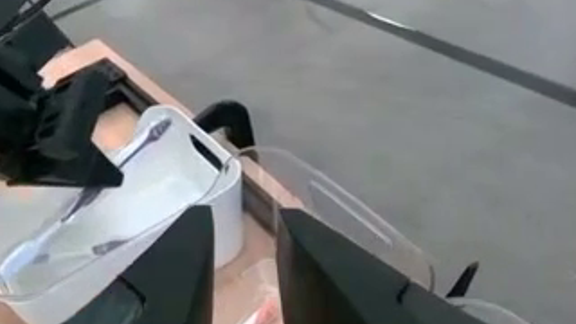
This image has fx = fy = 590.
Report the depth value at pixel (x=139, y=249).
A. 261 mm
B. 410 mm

B

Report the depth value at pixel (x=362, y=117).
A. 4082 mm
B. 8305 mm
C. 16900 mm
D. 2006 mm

D

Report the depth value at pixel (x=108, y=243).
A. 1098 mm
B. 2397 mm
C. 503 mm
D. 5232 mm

C

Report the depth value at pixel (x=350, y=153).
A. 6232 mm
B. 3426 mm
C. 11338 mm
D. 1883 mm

D

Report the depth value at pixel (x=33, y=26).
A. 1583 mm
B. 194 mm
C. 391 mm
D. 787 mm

C

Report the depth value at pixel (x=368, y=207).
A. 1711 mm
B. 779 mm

A

